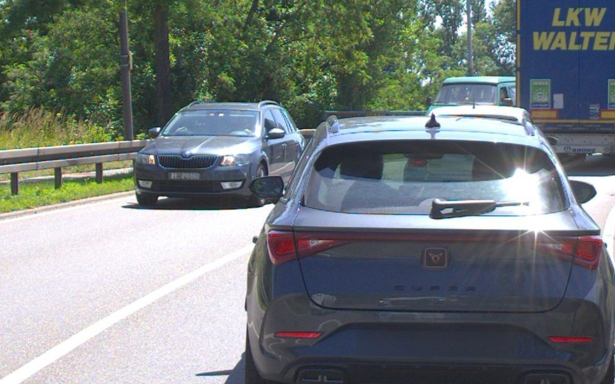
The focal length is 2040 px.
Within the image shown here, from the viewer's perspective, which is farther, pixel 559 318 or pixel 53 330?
pixel 53 330

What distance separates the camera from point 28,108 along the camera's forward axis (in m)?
53.7

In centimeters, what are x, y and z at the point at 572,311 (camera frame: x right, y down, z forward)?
(110, 49, 852)

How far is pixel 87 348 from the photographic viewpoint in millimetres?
12473

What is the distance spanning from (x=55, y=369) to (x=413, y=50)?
5698 cm

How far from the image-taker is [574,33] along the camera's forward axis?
4020cm

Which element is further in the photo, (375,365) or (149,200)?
(149,200)

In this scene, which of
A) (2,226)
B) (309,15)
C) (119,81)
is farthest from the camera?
(309,15)

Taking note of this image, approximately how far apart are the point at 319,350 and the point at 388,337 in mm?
302

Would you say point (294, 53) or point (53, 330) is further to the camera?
point (294, 53)

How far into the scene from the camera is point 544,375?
8561mm

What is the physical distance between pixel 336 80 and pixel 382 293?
179ft

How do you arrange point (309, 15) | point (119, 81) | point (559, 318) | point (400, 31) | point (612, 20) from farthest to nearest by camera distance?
1. point (400, 31)
2. point (309, 15)
3. point (119, 81)
4. point (612, 20)
5. point (559, 318)

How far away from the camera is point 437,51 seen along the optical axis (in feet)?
223

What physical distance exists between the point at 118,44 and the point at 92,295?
38.7 m

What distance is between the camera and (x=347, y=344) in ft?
28.3

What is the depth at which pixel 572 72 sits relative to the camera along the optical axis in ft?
132

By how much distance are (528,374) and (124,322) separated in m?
5.84

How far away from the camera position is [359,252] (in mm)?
8691

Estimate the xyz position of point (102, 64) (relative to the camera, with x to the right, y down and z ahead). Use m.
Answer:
(-5.01, -3.10, 49.92)

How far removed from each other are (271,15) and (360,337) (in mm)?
45585

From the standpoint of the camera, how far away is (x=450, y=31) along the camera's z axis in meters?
66.8

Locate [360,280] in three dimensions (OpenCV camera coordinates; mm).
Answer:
(223, 375, 8702)
